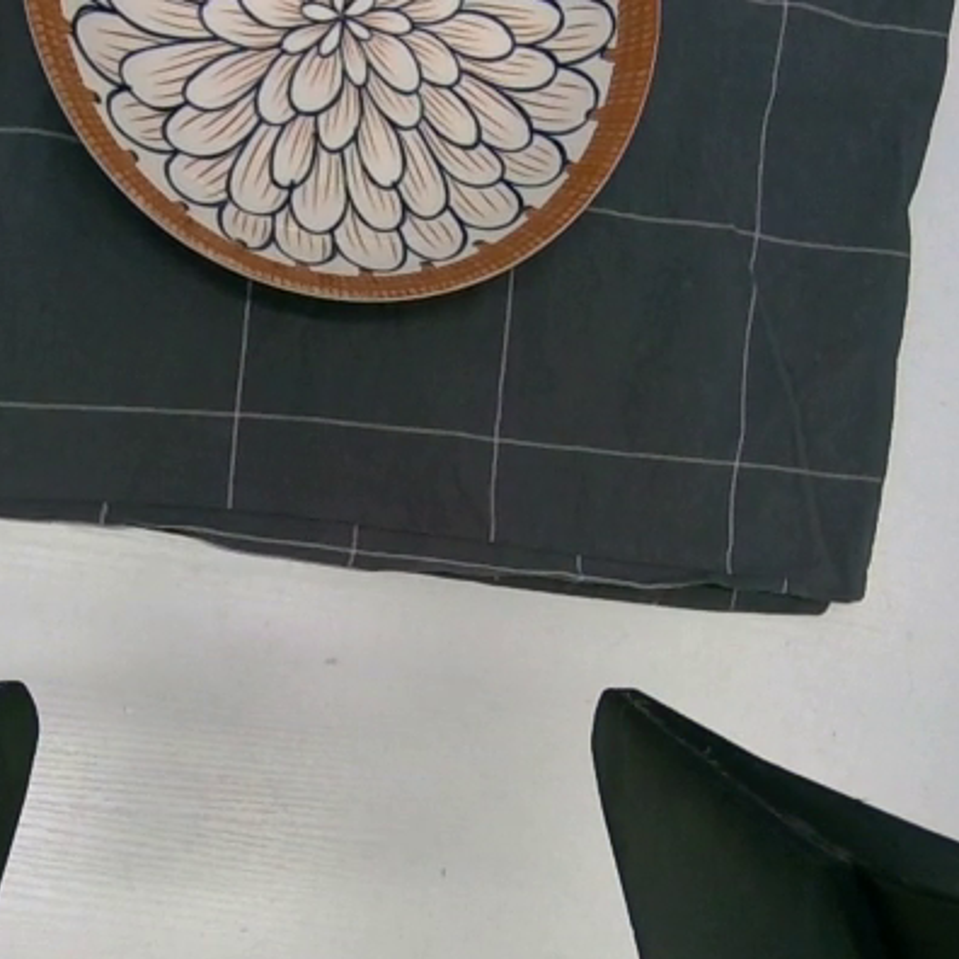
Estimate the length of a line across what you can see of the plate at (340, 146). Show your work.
Real size ≈ 17.3 cm
Edge pixels: (90, 150), (621, 150)
Size in pixels = 621 − 90 = 531 px
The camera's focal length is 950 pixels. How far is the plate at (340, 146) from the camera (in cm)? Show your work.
Distance from the camera = focal length × real size / size in pixels = 950 × 17.3 / 531 = 31.0 cm
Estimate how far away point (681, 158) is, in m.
0.352
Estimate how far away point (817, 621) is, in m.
0.381
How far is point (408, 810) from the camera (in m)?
0.355
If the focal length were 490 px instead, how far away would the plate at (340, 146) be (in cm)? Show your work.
Distance from the camera = focal length × real size / size in pixels = 490 × 17.3 / 531 = 16.0 cm
